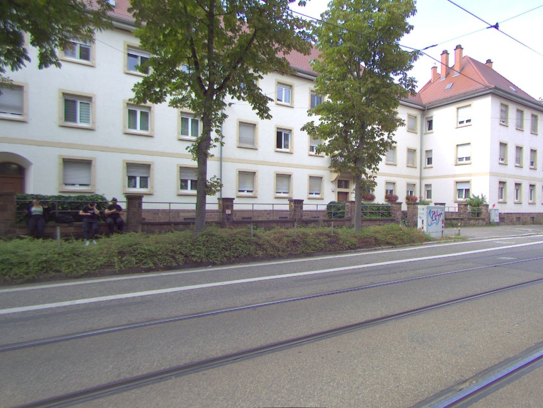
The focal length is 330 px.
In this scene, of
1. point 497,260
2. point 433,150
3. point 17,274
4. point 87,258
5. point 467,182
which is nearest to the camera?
point 17,274

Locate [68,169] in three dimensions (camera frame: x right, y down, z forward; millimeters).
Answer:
(-9851, -1595, 16962)

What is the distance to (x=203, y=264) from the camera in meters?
8.71

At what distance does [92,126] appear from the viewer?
17298mm

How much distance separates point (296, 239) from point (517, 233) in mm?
14510

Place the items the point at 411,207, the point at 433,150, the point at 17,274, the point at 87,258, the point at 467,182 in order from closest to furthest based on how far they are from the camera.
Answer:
the point at 17,274 → the point at 87,258 → the point at 411,207 → the point at 467,182 → the point at 433,150

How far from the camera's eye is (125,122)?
18351mm

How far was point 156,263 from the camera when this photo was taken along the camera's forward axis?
818 cm

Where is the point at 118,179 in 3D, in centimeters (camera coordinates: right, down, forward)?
(-788, -123, 1792)

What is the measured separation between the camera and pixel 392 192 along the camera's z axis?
92.0 ft

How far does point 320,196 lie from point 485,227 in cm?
1106

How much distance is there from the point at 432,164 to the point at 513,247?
19294mm

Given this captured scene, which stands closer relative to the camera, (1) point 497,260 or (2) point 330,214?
(1) point 497,260

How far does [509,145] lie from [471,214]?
7700mm

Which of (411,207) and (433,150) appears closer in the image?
(411,207)

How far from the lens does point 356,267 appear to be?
25.8 ft

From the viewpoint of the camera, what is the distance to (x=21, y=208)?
1093cm

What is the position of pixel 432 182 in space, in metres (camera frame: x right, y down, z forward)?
(14.41, -1.82, 29.08)

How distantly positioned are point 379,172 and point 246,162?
1226 centimetres

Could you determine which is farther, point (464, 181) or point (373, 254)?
point (464, 181)

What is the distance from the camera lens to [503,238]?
14.8 m

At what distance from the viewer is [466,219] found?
23590mm

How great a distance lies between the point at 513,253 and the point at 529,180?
80.8ft
